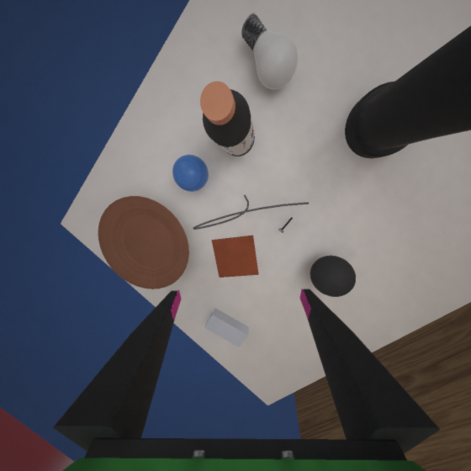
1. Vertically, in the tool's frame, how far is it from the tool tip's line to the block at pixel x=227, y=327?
down: 23.2 cm
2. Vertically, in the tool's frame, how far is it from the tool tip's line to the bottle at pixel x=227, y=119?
up: 13.0 cm
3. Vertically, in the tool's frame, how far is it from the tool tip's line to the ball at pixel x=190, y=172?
up: 6.9 cm
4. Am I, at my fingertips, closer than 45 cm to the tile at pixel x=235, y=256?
yes
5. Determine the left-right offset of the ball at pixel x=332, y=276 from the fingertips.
right: 14.0 cm
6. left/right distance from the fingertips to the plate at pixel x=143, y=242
left: 19.4 cm
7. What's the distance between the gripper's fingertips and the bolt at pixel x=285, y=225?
19.3 cm
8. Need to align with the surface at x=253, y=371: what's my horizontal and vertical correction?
right: 3.8 cm, down: 37.1 cm
